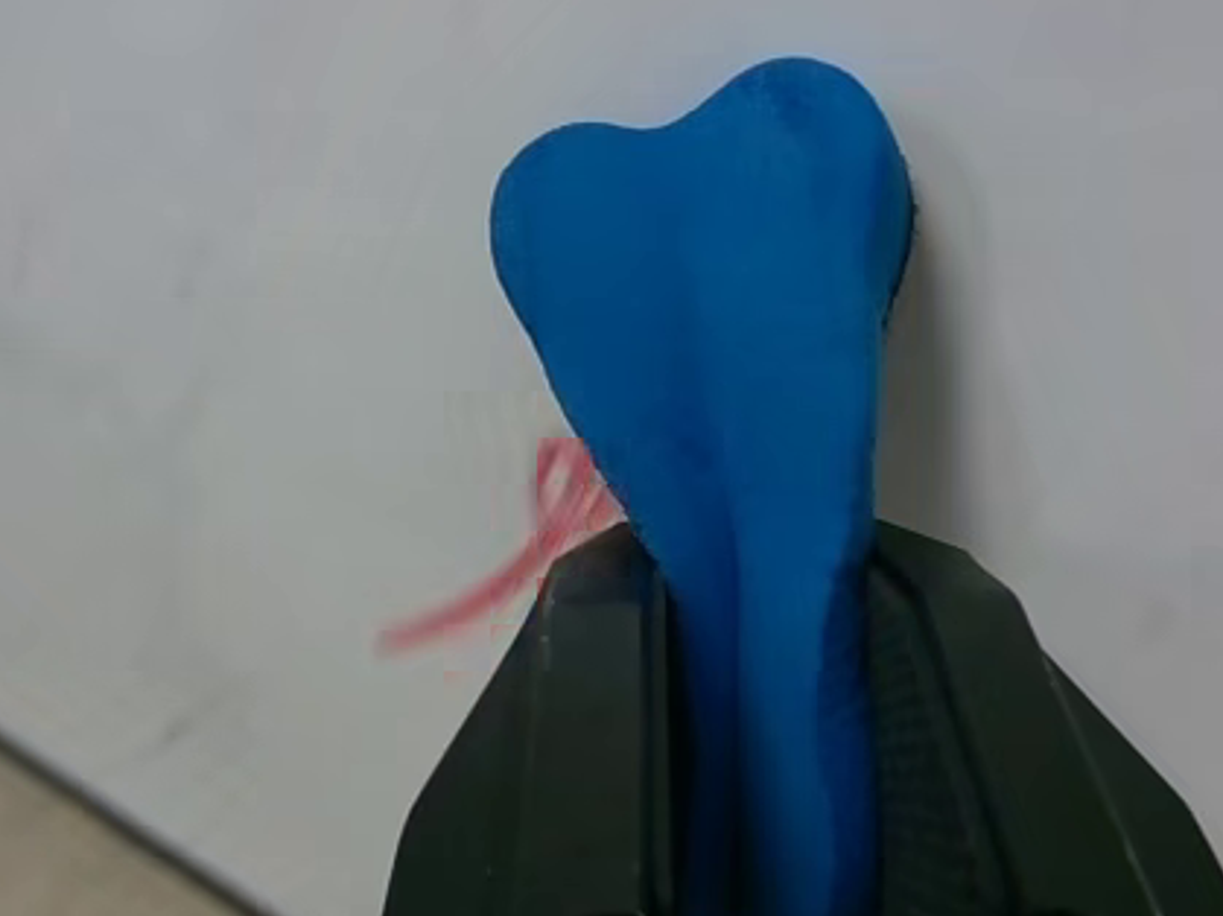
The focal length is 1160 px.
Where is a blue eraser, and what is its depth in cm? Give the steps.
Pixel: (699, 269)
Edge pixels: (675, 120), (877, 881)
Apparent span = sqrt((877 - 675)**2 + (881 - 120)**2) = 787 px
True span ~ 6.2 cm
Distance from the camera = focal length * true span / apparent span = 1160 * 6.2 / 787 = 9.1 cm
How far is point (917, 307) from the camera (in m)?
0.109
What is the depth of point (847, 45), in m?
0.107
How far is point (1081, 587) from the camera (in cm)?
10.9
